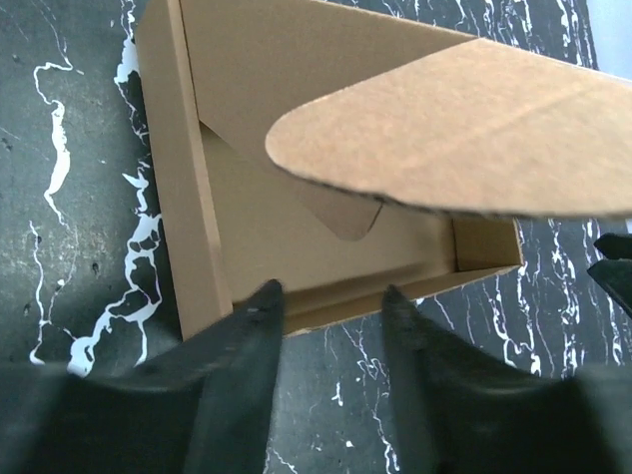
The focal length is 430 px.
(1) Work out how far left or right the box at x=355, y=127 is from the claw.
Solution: Maybe 0.5 cm to the right.
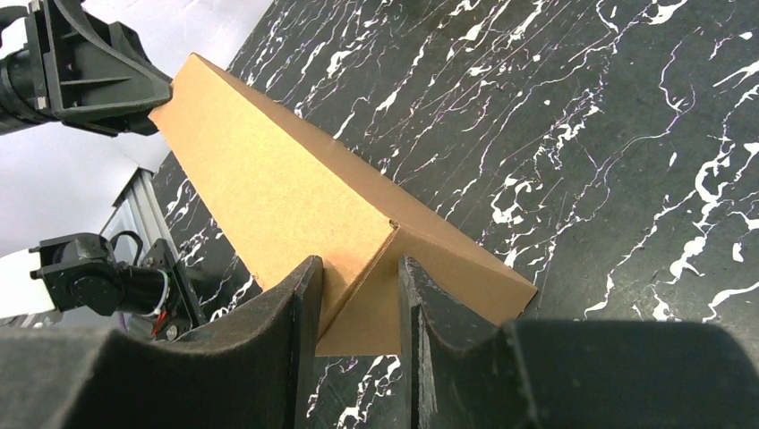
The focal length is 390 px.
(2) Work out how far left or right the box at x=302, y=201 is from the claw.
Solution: Maybe 2.7 cm to the left.
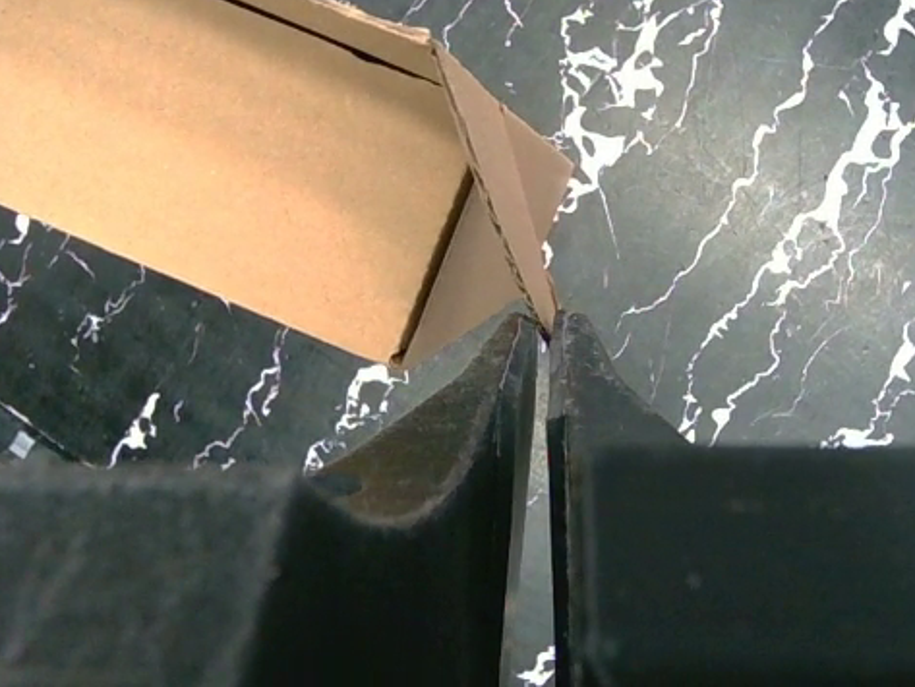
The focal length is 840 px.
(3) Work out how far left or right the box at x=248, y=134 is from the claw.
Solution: Maybe 6.3 cm to the left.
